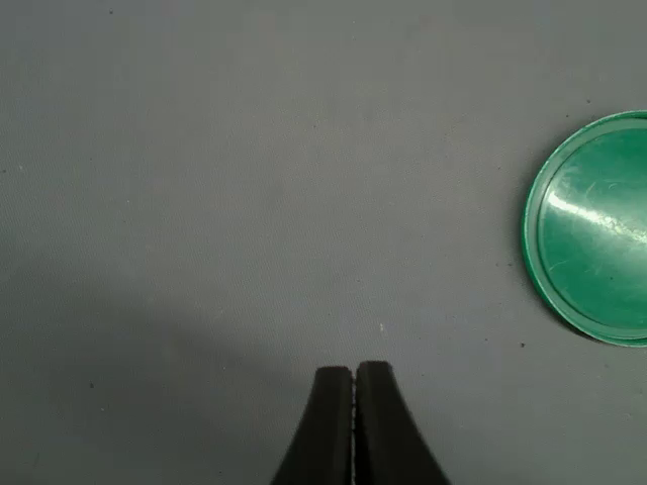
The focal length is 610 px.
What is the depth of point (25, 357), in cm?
24.3
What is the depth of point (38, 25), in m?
0.243
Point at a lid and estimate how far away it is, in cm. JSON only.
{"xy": [584, 214], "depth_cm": 23.6}
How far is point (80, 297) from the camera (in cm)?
24.3
